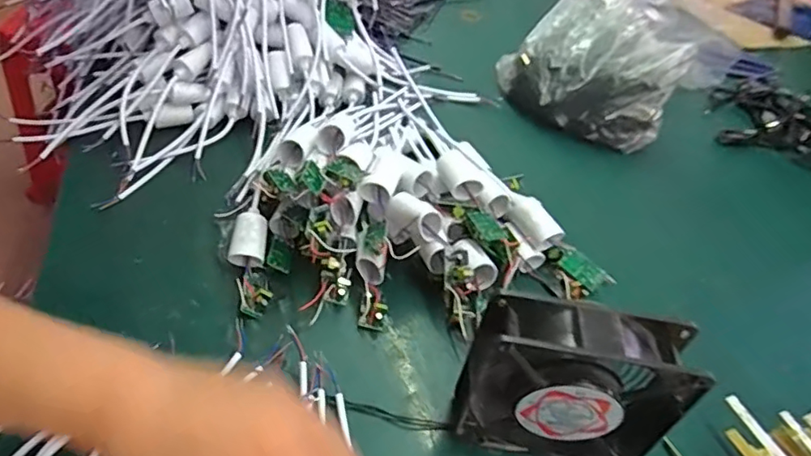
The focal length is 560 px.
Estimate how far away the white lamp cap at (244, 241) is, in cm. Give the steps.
Edges: (253, 208), (243, 267)
True size ~ 5.3 cm
Size in pixels = sqrt((253 - 243)**2 + (267 - 208)**2) = 60 px
Distance from the camera = focal length * true size / size in pixels = 560 * 5.3 / 60 = 49.5 cm
